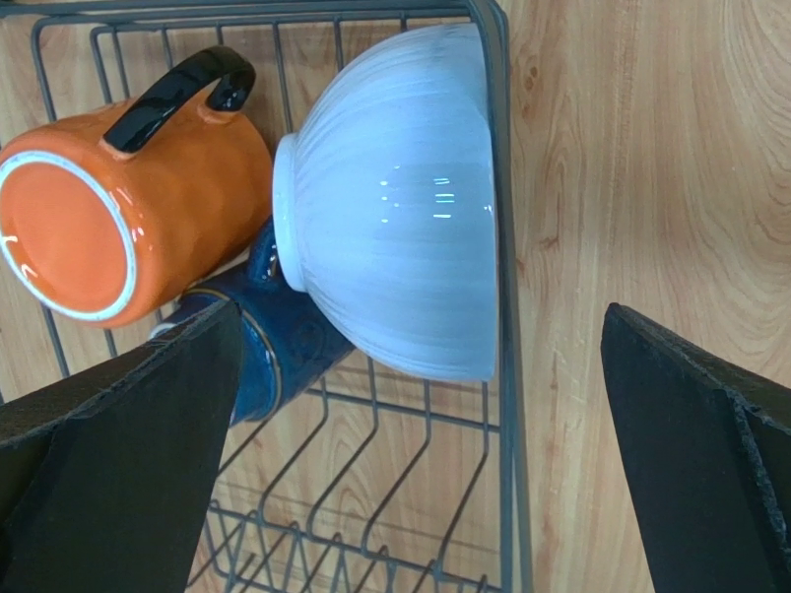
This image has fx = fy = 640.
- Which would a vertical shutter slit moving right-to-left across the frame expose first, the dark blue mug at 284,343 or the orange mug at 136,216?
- the dark blue mug
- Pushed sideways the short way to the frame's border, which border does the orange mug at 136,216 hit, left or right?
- left
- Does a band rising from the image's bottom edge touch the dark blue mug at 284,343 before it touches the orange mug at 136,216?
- yes
